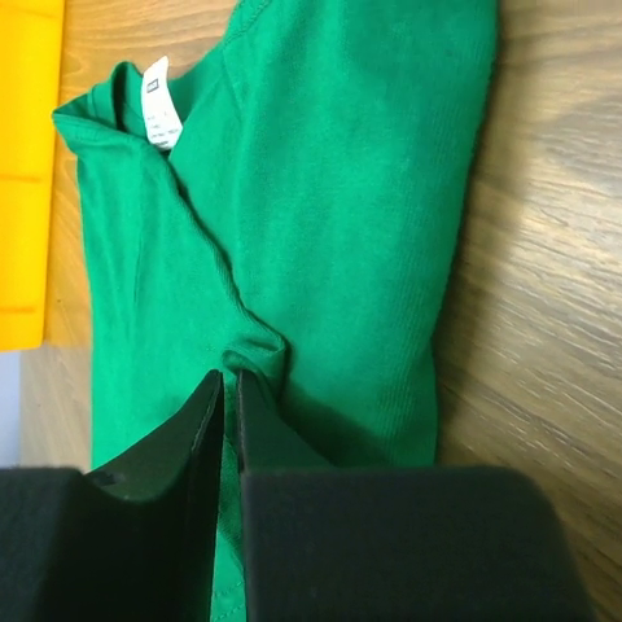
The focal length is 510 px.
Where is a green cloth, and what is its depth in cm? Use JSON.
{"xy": [279, 246], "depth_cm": 12.3}
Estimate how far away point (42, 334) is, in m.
0.50
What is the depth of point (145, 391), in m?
0.21
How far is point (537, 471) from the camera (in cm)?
8.4
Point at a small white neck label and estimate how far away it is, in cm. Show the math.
Position in the image: (163, 126)
Edge pixels: (150, 66), (168, 149)
Apparent span = √((168 − 150)² + (149 − 66)²) = 85 px
Actual span ≈ 3.0 cm
Distance from the camera = focal length × actual span / apparent span = 510 × 3.0 / 85 = 18.0 cm
